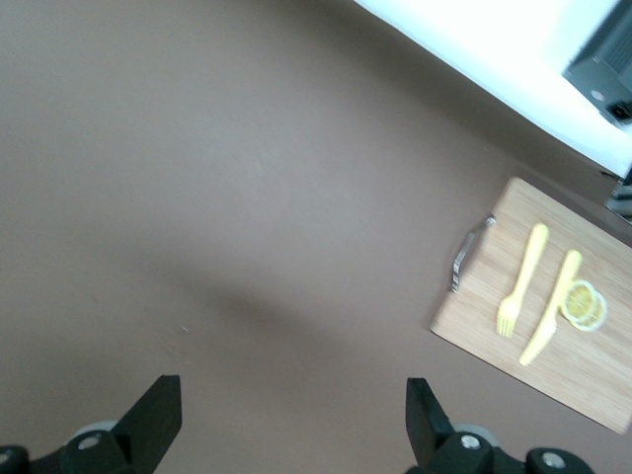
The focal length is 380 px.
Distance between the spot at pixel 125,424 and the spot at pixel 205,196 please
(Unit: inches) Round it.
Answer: I get 15 inches.
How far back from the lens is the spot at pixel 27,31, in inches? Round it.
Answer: I'd say 17 inches.
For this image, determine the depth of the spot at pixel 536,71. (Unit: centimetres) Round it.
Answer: I'd say 51 centimetres.
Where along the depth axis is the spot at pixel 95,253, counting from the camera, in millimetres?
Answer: 465 millimetres from the camera.
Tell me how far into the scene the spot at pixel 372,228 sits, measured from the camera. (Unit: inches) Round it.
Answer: The depth is 20 inches.
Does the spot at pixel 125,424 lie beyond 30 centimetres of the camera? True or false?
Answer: False
